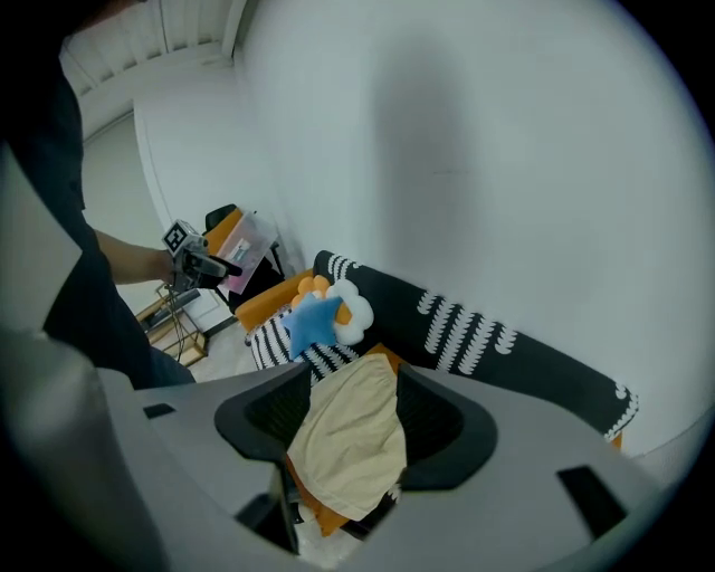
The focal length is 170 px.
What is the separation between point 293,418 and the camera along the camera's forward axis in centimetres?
7.0

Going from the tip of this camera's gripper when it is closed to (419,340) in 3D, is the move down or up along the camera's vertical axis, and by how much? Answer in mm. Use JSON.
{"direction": "down", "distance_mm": 162}

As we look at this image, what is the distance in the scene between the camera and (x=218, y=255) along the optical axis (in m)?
1.002

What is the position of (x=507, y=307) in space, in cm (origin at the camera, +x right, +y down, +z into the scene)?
(42.5, 6.8, 38.0)

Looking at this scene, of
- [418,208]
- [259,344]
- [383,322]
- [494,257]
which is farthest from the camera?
[259,344]

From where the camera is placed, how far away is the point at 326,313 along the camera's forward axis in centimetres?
82.2

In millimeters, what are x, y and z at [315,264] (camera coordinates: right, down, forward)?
(-291, -136, 1141)

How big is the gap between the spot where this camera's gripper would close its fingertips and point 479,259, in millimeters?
466

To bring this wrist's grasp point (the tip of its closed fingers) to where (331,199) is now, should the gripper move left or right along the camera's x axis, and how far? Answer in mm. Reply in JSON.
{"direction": "left", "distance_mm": 128}

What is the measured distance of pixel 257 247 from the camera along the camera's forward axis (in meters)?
1.205

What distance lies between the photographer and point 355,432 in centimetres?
36.4

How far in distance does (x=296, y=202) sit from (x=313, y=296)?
72.4cm

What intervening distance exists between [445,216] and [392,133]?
30.1 cm

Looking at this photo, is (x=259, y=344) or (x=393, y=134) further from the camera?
(x=259, y=344)

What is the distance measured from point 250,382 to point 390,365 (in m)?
0.570

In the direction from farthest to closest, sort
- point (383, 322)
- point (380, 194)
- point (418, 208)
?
1. point (383, 322)
2. point (380, 194)
3. point (418, 208)

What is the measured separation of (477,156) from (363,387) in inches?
27.59

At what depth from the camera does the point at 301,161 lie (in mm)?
848

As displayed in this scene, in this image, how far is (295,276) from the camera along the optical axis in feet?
3.818

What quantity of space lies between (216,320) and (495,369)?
7.440 feet

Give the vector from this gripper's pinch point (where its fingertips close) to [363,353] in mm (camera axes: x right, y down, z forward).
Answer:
(35, 264, 622)

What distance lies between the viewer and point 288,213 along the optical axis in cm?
135.4

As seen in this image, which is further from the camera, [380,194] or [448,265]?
[380,194]

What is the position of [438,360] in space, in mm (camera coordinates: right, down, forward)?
(298, 282, 552)

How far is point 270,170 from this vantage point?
126.9 cm

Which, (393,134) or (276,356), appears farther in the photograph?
(276,356)

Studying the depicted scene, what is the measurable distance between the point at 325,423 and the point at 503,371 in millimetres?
545
